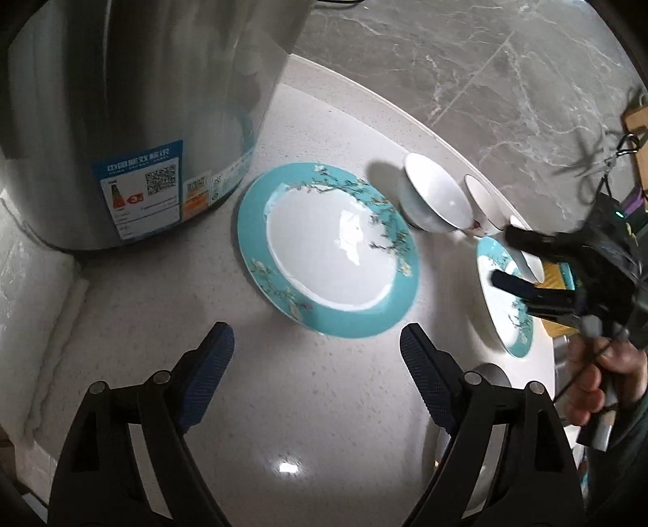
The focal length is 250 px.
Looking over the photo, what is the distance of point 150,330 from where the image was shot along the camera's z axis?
0.171 meters

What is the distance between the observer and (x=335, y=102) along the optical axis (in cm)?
47.1

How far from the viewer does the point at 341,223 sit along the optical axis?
12.12 inches

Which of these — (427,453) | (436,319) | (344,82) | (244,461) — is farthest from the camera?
(344,82)

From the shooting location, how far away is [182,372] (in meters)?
0.071

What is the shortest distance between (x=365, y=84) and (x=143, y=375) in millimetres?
601

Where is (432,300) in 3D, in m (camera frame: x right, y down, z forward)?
(0.160, 0.056, 0.320)

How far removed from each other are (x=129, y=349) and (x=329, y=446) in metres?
0.194

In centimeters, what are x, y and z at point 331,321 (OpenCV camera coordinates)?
(1.4, 5.9, 23.8)

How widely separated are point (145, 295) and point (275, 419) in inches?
6.10

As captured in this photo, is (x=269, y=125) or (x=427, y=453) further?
(x=269, y=125)

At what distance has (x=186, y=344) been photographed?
0.584 ft

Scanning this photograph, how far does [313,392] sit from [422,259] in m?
0.249

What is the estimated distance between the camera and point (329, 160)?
1.264 feet

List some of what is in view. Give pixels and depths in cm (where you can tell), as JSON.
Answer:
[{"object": "big brushed-steel cooker", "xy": [133, 102]}, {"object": "plain white bowl", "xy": [433, 198]}, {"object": "speckled white countertop", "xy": [133, 324], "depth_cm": 16.6}]

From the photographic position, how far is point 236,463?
0.481 ft

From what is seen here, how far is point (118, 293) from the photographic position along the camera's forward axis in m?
0.172

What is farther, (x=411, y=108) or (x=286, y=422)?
(x=411, y=108)
